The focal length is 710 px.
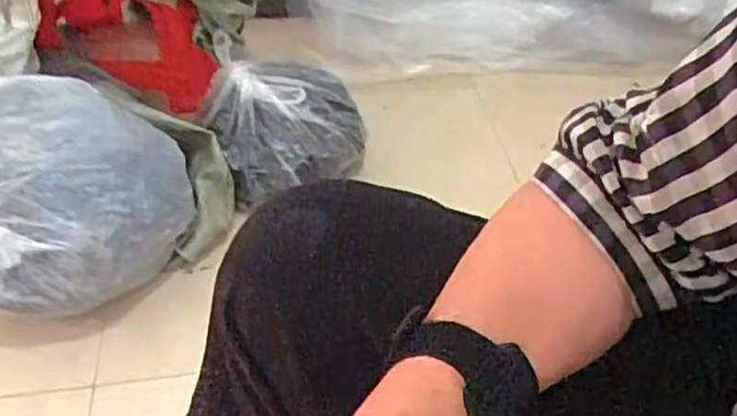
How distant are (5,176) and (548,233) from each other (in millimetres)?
745

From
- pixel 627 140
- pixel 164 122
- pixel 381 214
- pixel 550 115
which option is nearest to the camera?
pixel 627 140

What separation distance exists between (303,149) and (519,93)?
41.7 cm

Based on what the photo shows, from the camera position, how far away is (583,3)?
124.7 centimetres

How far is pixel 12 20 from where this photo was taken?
1219 millimetres

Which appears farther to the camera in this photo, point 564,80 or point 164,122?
point 564,80

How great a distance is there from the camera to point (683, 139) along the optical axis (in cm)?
27.6

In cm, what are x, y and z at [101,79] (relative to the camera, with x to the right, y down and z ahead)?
(-44.4, -21.5, 127.8)

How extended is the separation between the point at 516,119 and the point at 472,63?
15.2 centimetres

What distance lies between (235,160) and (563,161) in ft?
2.562

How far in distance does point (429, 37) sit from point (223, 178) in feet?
1.545

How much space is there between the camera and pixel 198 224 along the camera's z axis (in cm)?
102.7

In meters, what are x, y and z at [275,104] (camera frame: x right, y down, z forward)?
(-0.132, -0.152, 1.075)

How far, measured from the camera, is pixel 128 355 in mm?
901

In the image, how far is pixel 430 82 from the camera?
1.220 meters

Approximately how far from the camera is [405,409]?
0.238 m

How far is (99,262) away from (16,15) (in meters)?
0.552

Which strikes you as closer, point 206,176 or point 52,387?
point 52,387

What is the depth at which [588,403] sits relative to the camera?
14.13 inches

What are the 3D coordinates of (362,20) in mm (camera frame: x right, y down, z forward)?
(-5, -339, 1310)

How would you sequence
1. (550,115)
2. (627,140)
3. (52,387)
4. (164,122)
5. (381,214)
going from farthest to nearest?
(550,115) > (164,122) > (52,387) > (381,214) > (627,140)

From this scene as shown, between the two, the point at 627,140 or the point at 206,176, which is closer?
the point at 627,140

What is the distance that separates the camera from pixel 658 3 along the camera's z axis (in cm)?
125.2
